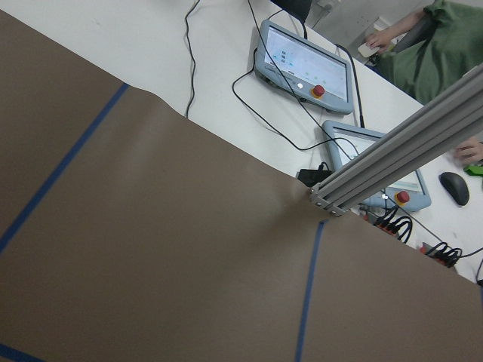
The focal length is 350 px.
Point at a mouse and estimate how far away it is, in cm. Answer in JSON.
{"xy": [451, 181], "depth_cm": 101.4}
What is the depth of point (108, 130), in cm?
52.1
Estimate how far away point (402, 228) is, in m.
0.856
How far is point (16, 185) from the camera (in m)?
0.432
